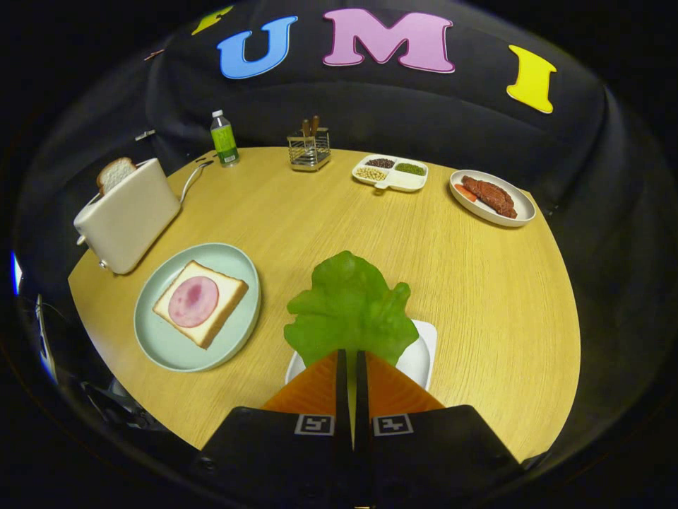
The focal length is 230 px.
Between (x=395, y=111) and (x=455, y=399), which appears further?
(x=395, y=111)

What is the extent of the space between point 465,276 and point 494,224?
0.554 ft

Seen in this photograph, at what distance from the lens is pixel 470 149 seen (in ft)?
1.672

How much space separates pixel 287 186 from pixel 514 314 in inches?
19.23

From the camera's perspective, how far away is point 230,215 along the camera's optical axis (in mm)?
412

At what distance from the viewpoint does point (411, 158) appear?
1.981 feet

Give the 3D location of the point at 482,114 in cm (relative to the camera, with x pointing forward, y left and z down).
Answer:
(41.1, -36.6, -43.2)

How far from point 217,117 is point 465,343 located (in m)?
0.785

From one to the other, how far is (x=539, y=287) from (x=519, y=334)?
109 millimetres

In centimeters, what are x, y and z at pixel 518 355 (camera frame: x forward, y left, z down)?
(18.4, -20.8, 13.4)

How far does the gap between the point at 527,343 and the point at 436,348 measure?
12.9 centimetres

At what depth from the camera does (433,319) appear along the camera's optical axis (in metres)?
0.239

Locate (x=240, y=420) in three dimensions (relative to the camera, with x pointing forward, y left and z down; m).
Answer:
(0.057, 0.038, 0.068)

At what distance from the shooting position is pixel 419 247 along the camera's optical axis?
1.058 feet

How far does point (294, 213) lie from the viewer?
0.403 metres

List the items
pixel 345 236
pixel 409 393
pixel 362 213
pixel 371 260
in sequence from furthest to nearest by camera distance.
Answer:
pixel 362 213 → pixel 345 236 → pixel 371 260 → pixel 409 393

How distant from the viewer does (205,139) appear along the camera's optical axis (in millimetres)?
745

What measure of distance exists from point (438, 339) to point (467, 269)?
5.04 inches

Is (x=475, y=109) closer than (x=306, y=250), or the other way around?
(x=306, y=250)

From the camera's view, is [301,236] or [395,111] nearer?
[301,236]

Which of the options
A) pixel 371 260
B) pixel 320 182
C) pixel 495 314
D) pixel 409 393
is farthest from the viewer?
pixel 320 182

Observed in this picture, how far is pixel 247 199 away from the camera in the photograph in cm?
44.9

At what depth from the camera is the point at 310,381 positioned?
4.05 inches
